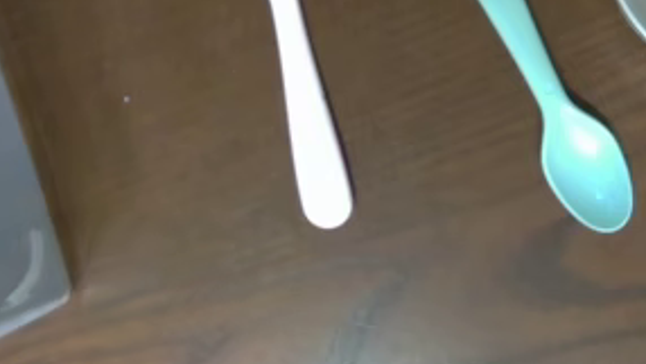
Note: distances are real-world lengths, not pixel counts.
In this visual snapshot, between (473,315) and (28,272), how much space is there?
18.0 centimetres

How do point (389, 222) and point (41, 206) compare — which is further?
point (41, 206)

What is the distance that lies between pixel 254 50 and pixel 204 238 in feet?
0.279

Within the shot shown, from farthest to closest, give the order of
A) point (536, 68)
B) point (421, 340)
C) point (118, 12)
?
1. point (118, 12)
2. point (421, 340)
3. point (536, 68)

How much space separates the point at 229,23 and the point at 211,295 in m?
0.119

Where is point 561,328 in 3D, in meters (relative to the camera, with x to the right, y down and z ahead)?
(0.104, 0.064, 0.306)

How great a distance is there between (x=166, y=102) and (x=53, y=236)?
0.077m

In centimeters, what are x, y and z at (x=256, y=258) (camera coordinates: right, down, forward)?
(-2.8, 3.4, 33.1)

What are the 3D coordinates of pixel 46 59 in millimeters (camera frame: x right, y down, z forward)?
(-119, -54, 346)

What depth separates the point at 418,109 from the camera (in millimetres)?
315

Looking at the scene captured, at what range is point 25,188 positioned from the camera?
1.089ft

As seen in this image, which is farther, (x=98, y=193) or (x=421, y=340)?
(x=98, y=193)

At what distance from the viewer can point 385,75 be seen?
317 millimetres

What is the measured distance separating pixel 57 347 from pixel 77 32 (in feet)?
0.459

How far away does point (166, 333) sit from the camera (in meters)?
0.340

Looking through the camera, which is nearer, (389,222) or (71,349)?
(389,222)

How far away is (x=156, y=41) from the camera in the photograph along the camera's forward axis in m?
0.336

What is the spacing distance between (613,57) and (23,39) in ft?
0.846

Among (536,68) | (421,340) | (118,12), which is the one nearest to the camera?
(536,68)

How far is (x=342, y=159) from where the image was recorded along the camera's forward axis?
31.9 cm

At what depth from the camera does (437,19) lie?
0.312 m

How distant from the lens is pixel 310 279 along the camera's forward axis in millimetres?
327

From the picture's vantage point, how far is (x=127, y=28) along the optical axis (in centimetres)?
33.9
